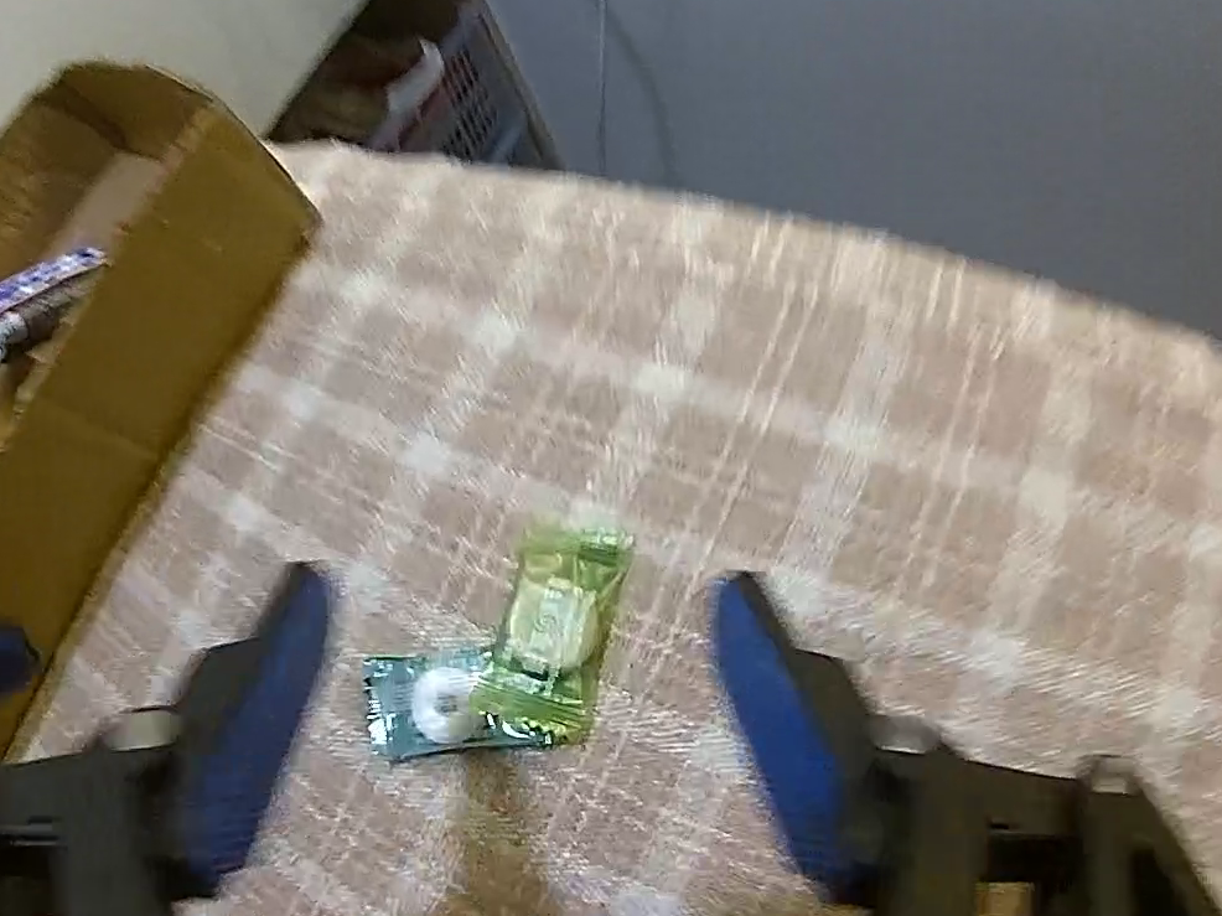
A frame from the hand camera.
Can you tell me if the cardboard box @ (125, 161) is right or left of the green wrapper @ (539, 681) in this shot?
Answer:
Left
i want the green wrapper @ (539, 681) where the plaid cloth @ (1068, 531) is. how far left/right, up/down and forward/back in camera terms? Roughly is fine.
Answer:
Right: 5 inches, up: 1 inch, back: 1 inch
Against the green wrapper, is the cardboard box @ (125, 161) nearer to or farther from the camera? Reply closer or farther.
Answer:
Farther
Is the green wrapper narrow enough for the fingers, given they open to 2 inches?
Answer:
Yes
On the screen, which way vertically is the green wrapper from the cardboard box @ (125, 161)? Up or down?
Answer:
Down
